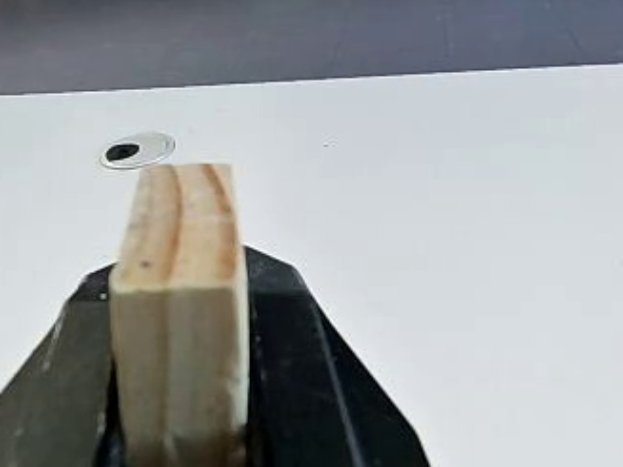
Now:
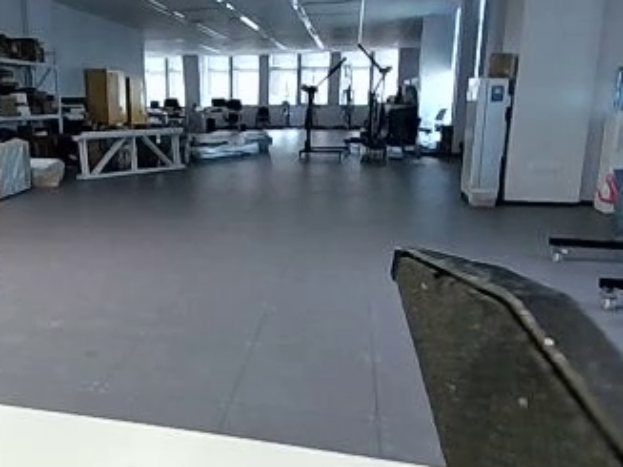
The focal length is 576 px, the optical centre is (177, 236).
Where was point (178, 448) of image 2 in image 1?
[259, 91]
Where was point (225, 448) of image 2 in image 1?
[306, 84]
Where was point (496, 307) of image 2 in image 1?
on the gripper
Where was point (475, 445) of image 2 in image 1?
on the gripper
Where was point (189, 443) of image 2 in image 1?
[270, 86]
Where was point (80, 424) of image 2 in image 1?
[163, 90]
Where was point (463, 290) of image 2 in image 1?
on the gripper
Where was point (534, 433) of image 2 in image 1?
on the gripper
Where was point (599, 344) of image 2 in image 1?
on the gripper
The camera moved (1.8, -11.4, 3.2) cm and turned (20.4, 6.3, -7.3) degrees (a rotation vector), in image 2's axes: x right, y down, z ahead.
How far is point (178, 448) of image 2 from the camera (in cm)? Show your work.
Match in image 1: (259, 91)
Lens distortion: small
Corrected for the turn = (259, 91) rotated by (-20.4, -6.3, 7.3) degrees = (198, 307)
Shift in y = 307 - 448 = -141 px
Pixels from centre = 307 - 236 = 71 px
Depth = (focal length * move down - pixels from centre * move ahead) / shift = (576 * (-11.4) - 71 * 3.2) / (-141) = (-6566.4 - 227.2) / (-141) = -6793.6 / (-141) = 48.2 cm
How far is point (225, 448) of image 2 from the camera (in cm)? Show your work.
Match in image 1: (306, 84)
Lens distortion: small
Corrected for the turn = (306, 84) rotated by (-20.4, -6.3, 7.3) degrees = (243, 306)
Shift in y = 306 - 448 = -142 px
Pixels from centre = 306 - 236 = 70 px
Depth = (focal length * move down - pixels from centre * move ahead) / shift = (576 * (-11.4) - 70 * 3.2) / (-142) = (-6566.4 - 224) / (-142) = -6790.4 / (-142) = 47.8 cm
